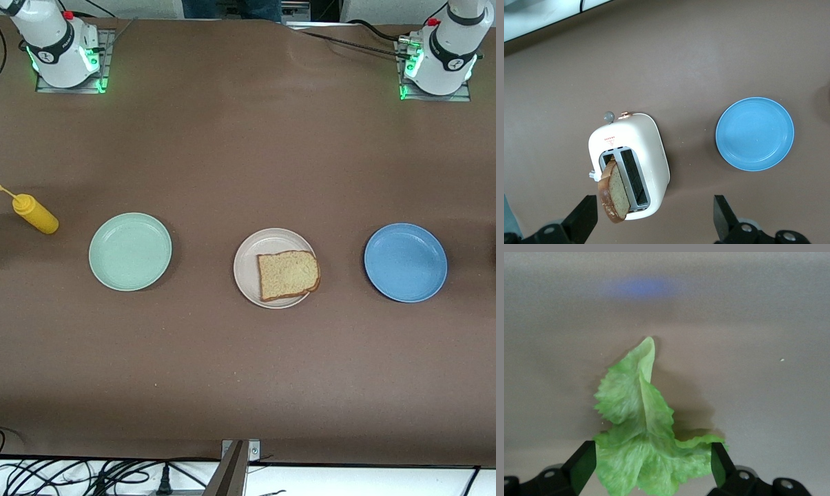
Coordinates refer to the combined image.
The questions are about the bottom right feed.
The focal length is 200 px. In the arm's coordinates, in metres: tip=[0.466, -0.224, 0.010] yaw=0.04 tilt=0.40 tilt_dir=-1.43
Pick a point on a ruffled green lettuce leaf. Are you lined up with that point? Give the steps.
Ruffled green lettuce leaf: pixel (640, 442)
Spot straight below the gripper: (655, 446)
Offset right in the image ≈ -0.012 m
Offset up in the image ≈ 0.003 m
Image right, in the arm's axes = (cos(yaw), sin(yaw)) = (cos(0.04), sin(0.04)) = (0.999, 0.040)
Image up, in the arm's axes = (-sin(yaw), cos(yaw)) = (-0.040, 0.999)
Move = offset right × image right + offset up × image up = -0.012 × (0.999, 0.040) + 0.003 × (-0.040, 0.999) = (-0.012, 0.003) m
Goal = tip + move = (0.466, -0.224) + (-0.012, 0.003) = (0.454, -0.221) m
Length of the move = √((-0.012)² + 0.003²) = 0.012 m
Lined up (within 0.02 m)? 0.012 < 0.02, so yes
